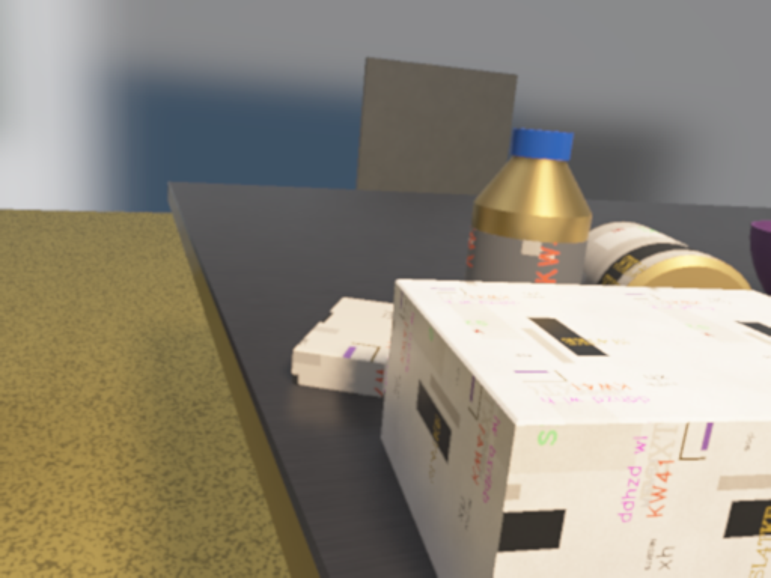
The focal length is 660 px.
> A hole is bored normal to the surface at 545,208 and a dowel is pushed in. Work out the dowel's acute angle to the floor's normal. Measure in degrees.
57°
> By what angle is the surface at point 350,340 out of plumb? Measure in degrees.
90°
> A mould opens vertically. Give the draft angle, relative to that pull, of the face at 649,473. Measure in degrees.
0°
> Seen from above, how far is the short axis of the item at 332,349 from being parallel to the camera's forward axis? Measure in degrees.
80°
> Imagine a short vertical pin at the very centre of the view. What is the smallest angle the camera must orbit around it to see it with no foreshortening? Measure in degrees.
15°
